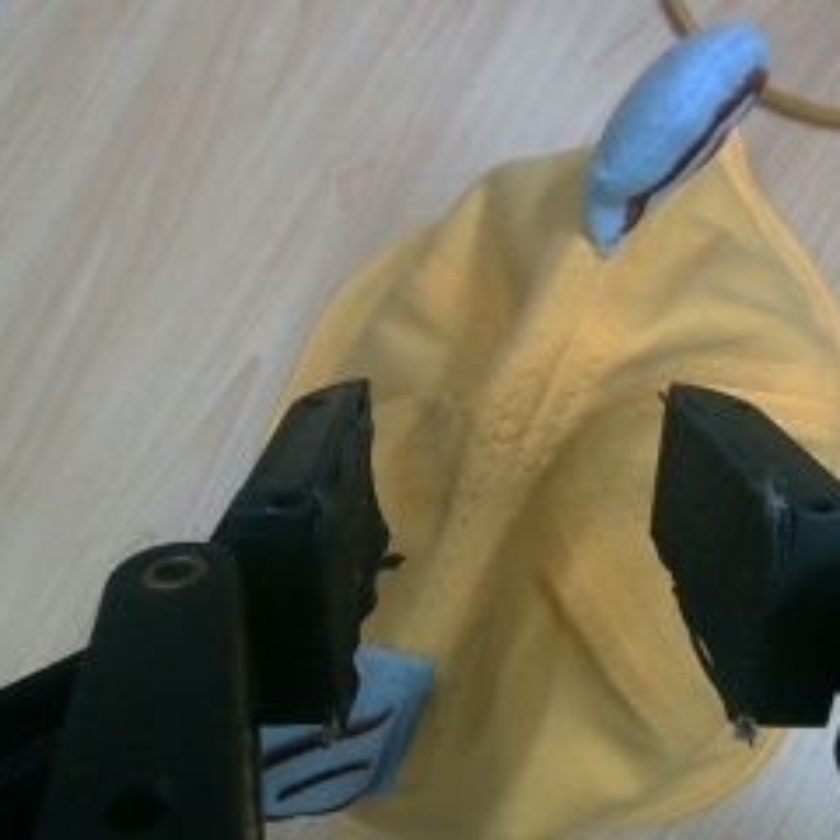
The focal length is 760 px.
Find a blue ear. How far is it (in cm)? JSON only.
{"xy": [687, 103], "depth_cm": 11.1}
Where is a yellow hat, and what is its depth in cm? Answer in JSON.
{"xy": [516, 337], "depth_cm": 12.3}
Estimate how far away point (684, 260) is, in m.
0.14
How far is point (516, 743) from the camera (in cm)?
15.8
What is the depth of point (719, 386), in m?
0.14
